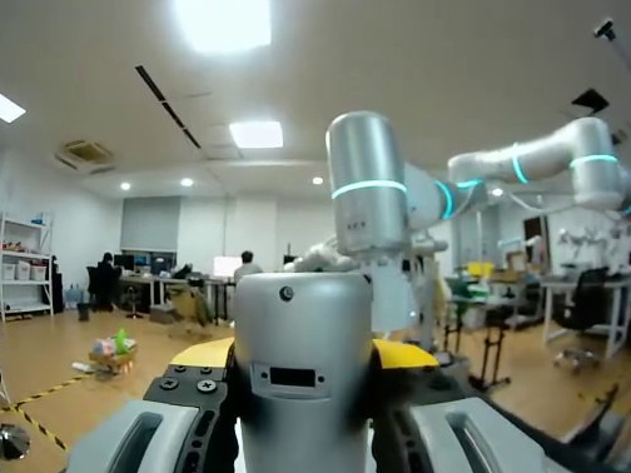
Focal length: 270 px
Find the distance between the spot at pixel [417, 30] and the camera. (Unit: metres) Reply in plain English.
Maybe 1.38 meters.
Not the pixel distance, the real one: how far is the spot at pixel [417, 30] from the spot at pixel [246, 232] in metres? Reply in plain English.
Around 4.08 meters.
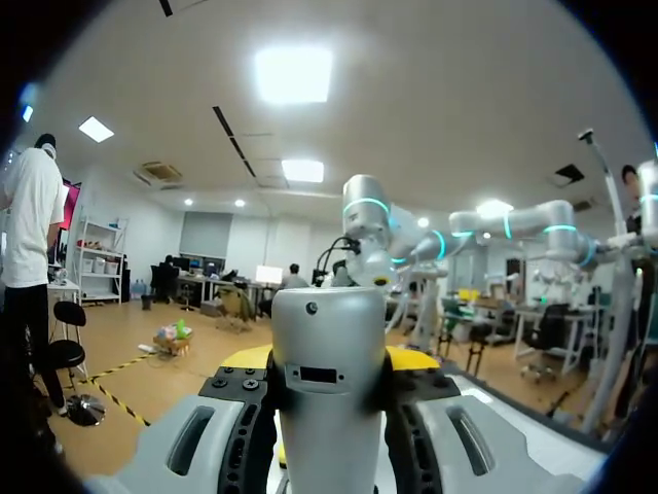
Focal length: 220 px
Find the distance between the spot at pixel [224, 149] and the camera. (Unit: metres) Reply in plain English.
Maybe 2.48 meters.
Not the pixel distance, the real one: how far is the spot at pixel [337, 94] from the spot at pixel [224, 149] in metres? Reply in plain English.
Around 1.78 meters.
